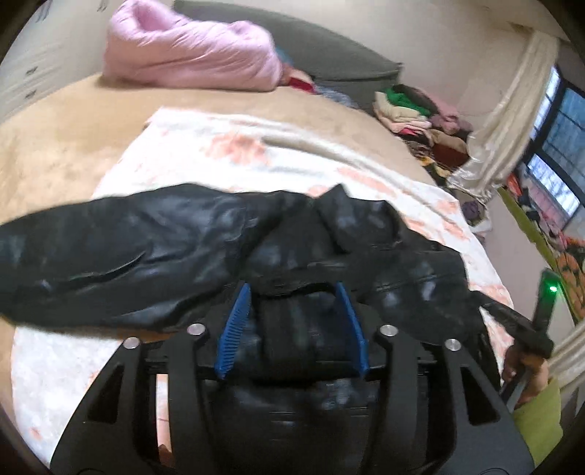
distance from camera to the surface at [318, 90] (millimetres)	1535
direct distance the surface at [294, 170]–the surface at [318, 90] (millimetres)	1505
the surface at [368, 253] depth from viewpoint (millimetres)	290
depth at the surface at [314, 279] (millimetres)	216
